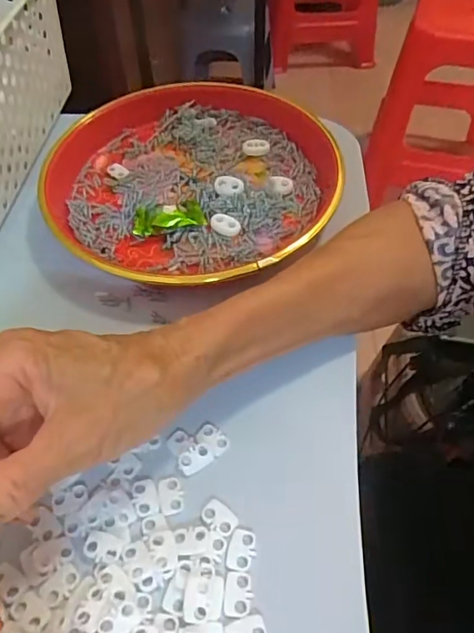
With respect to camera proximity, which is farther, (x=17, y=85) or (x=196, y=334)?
(x=17, y=85)

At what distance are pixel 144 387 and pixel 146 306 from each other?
130 mm

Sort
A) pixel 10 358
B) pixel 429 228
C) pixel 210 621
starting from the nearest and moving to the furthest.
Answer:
1. pixel 10 358
2. pixel 210 621
3. pixel 429 228

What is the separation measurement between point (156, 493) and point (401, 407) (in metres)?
0.582

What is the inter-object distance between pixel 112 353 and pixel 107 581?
0.106m

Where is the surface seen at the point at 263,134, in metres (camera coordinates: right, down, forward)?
(0.023, -0.157, 0.436)

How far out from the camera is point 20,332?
21.4 centimetres

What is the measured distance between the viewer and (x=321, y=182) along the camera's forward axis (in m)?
0.396

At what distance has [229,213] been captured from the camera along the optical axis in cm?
37.1

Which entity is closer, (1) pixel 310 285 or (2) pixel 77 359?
(2) pixel 77 359

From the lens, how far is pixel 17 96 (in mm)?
388

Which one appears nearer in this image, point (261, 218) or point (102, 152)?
point (261, 218)

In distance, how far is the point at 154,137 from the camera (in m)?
0.438

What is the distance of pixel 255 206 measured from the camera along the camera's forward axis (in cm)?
37.4

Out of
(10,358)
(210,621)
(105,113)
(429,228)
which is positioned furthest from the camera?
(105,113)

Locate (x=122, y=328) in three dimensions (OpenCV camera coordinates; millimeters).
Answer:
(-75, 7, 331)

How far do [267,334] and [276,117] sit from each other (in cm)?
24.7

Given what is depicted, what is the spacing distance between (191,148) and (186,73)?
212.5 cm

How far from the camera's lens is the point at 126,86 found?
2423 mm

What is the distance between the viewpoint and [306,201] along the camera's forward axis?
0.385 metres

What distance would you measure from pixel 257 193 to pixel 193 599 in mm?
266

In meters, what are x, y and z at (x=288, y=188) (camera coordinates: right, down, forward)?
(0.040, -0.099, 0.390)

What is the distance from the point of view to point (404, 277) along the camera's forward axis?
29.6 cm
